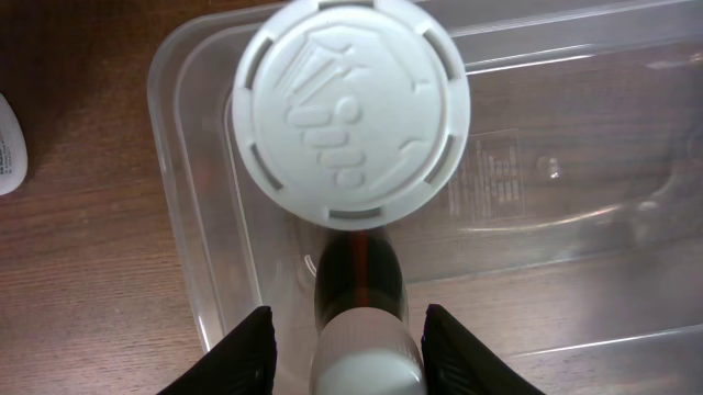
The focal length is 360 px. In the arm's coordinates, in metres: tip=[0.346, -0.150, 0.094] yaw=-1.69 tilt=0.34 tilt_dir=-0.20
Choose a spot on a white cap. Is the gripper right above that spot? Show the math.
White cap: at (367, 362)
Spot straight below the gripper: (348, 324)
Error right in the picture ≈ 0.004 m
Error up in the picture ≈ 0.000 m
Picture right, in the arm's axes = (cos(yaw), sin(yaw)) = (cos(-1.69), sin(-1.69)) = (-0.119, -0.993)
Picture up, in the arm's axes = (-sin(yaw), cos(yaw)) = (0.993, -0.119)
Move = error right × picture right + error up × picture up = 0.004 × (-0.119, -0.993) + 0.000 × (0.993, -0.119) = (0.000, -0.004) m
Goal = tip + move = (0.346, -0.150) + (0.000, -0.004) = (0.346, -0.154) m
Distance to move = √(0.000² + (-0.004)²) = 0.004 m
Lined up (within 0.02 m)? 0.004 < 0.02, so yes
